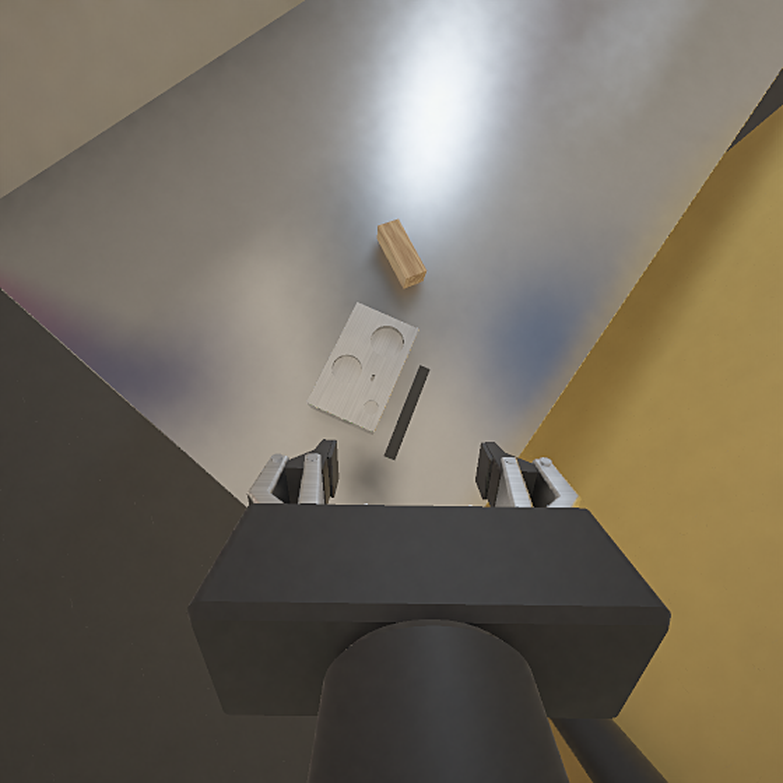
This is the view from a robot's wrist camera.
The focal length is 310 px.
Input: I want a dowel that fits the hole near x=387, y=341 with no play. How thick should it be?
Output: 4.6 cm
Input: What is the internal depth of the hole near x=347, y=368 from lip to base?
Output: 0.6 cm
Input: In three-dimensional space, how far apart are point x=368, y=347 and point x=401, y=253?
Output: 16.9 cm
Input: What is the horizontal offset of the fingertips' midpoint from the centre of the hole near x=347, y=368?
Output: 12.8 cm
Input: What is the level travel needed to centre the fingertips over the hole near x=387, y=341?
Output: 16.2 cm
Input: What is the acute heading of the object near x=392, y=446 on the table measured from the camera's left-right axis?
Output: 68 deg
